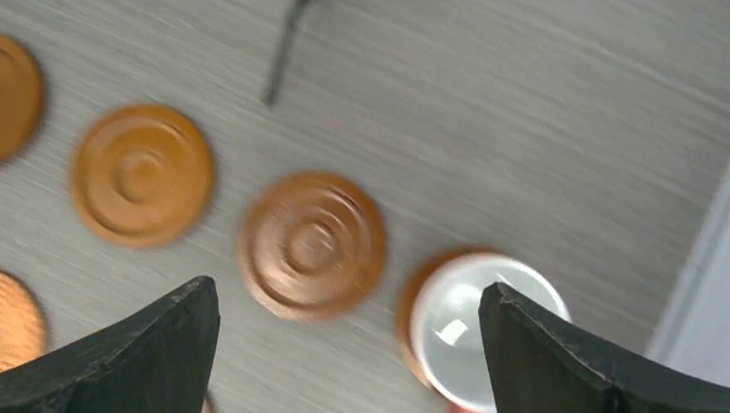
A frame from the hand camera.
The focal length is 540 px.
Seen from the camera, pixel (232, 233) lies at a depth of 15.9 inches.
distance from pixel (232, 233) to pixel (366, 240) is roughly 4.0 inches
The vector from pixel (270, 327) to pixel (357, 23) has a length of 9.5 inches.
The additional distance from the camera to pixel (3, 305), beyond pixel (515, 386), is 11.0 inches.
